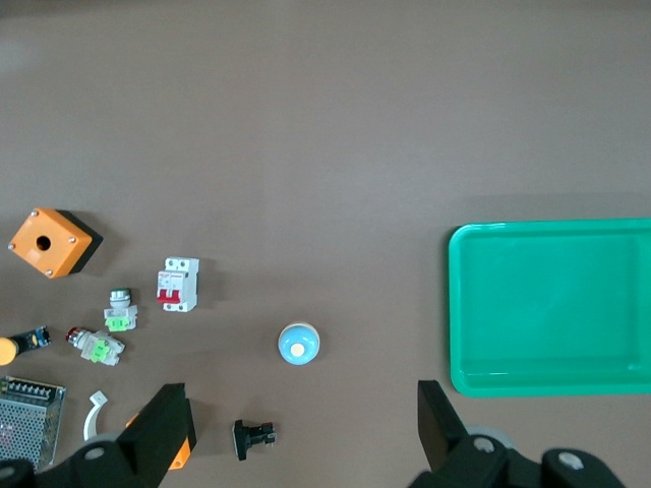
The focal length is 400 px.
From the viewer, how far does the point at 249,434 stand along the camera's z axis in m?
0.608

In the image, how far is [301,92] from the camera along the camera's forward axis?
0.599m

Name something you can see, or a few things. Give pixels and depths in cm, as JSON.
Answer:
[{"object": "green tray", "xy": [552, 308], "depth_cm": 61.1}]

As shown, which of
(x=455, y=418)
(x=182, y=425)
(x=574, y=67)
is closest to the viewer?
(x=455, y=418)

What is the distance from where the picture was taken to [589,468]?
0.302ft

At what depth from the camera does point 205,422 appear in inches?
24.75

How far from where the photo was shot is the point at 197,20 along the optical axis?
59.5cm

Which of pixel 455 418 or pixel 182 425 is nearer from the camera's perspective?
pixel 455 418

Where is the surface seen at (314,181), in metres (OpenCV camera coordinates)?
(-0.020, -0.099, 0.606)

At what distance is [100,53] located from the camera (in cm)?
59.9

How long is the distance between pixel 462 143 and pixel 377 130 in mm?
131

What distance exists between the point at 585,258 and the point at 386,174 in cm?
33.7

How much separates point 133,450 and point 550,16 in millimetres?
738

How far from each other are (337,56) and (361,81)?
0.175 ft

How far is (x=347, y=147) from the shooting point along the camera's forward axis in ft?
1.977

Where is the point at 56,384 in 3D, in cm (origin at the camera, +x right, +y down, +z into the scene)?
(-43.7, 22.4, 62.7)

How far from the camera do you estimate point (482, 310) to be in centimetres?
61.3

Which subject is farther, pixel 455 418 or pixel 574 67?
pixel 574 67
